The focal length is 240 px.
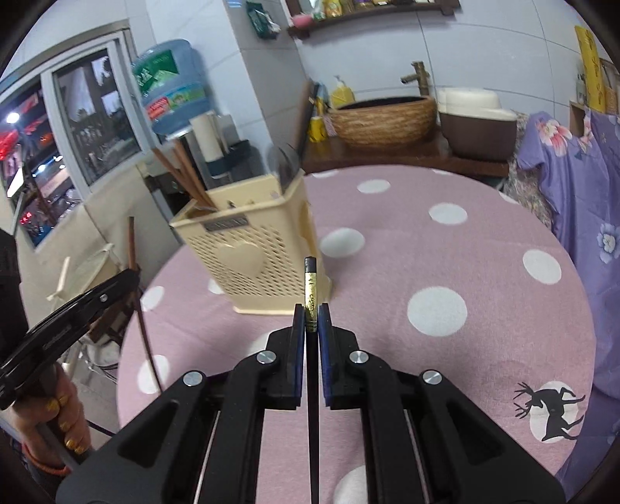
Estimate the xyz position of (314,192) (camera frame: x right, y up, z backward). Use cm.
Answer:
(0.9, 13.7, -55.1)

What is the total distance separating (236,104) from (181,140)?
10.71 inches

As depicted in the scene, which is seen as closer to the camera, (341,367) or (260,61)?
(341,367)

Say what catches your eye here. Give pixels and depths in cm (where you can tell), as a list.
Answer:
- pink dotted tablecloth [446,251]: 29.6 cm
- gold band [310,289]
- holder [248,259]: 23.5 cm

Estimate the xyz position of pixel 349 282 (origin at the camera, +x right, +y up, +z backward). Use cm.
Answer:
(5.1, -4.2, -30.6)

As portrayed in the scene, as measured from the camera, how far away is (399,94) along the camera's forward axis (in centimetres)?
82.2

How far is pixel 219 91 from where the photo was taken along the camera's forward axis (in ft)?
2.482

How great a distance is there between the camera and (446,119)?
47.2 centimetres

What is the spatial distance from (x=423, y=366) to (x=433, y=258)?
15.5cm

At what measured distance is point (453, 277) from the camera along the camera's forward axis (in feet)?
0.854

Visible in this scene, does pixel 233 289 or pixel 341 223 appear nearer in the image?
pixel 233 289

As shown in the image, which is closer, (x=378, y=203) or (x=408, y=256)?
(x=408, y=256)

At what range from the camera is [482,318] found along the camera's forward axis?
8.00 inches

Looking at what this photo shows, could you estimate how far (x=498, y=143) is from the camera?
41.1 cm

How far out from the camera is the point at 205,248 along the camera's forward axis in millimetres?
237

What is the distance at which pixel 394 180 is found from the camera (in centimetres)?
49.7

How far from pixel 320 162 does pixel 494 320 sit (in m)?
0.672

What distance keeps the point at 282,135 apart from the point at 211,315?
786 mm
